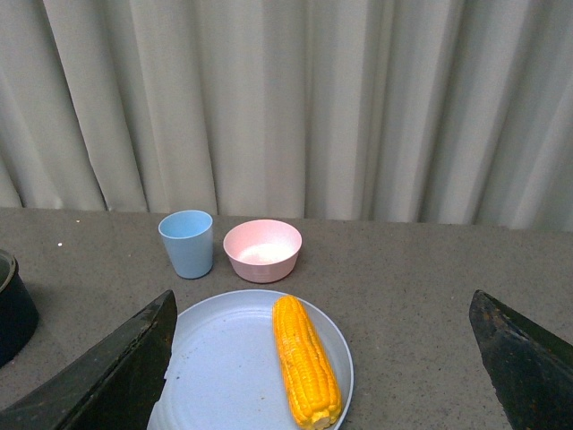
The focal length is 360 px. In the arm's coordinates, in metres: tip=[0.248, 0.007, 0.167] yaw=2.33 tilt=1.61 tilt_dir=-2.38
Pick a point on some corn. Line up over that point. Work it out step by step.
Corn: pixel (311, 385)
Where the gripper would land: below the image
Gap right in the image ~ 0.008 m
Gap up in the image ~ 0.144 m
Image right, in the arm's axes = (cos(yaw), sin(yaw)) = (cos(2.33), sin(2.33)) = (-0.688, 0.725)
Image up, in the arm's axes = (-sin(yaw), cos(yaw)) = (-0.725, -0.688)
Move = gap right * image right + gap up * image up = 0.008 * (-0.688, 0.725) + 0.144 * (-0.725, -0.688) = (-0.110, -0.093) m
New position = tip + move = (0.248, 0.007) + (-0.110, -0.093) = (0.138, -0.086) m
Distance to move = sqrt((-0.110)**2 + (-0.093)**2) = 0.144 m
Lined up before the move (within 0.02 m)? 0.144 >= 0.02, so no
